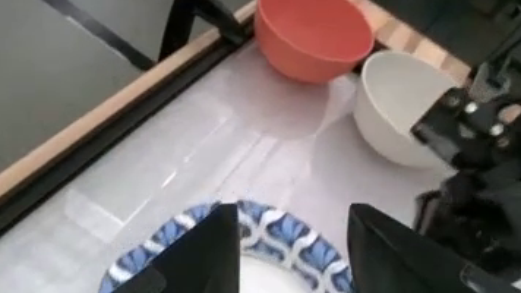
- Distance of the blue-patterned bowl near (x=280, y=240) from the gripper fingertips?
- 0.311 meters
